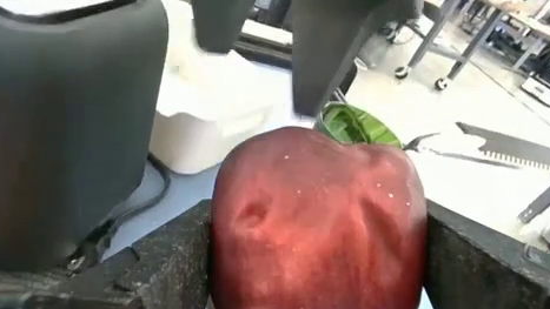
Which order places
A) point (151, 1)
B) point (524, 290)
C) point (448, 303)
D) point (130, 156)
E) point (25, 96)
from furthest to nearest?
point (130, 156) > point (151, 1) > point (25, 96) > point (448, 303) > point (524, 290)

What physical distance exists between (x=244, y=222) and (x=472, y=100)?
432.5 cm

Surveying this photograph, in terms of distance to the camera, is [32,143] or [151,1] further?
[151,1]

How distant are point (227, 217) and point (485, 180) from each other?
285.5 cm

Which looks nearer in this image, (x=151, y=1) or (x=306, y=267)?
(x=306, y=267)

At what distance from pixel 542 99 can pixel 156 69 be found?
5.725 meters

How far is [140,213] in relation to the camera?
325mm

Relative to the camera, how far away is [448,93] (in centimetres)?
376.3

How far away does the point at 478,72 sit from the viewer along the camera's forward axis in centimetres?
485.9

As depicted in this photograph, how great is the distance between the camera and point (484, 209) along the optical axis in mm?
2229

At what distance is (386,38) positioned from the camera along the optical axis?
4.074m

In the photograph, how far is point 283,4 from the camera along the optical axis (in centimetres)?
278.2

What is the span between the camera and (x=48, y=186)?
0.205m

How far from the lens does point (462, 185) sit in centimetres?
237.1

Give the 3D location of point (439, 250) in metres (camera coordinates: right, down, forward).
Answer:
(0.038, 0.022, 0.087)

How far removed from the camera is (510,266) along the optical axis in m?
0.065

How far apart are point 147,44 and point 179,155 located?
0.153 meters

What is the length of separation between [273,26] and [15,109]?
2846mm

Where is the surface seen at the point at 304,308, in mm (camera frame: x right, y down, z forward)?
(7, 34, 84)

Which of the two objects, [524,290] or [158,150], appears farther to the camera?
[158,150]

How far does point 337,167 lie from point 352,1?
124mm

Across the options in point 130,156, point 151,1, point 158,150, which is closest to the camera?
point 151,1

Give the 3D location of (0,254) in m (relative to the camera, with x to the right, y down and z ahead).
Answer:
(-0.164, 0.060, 0.224)
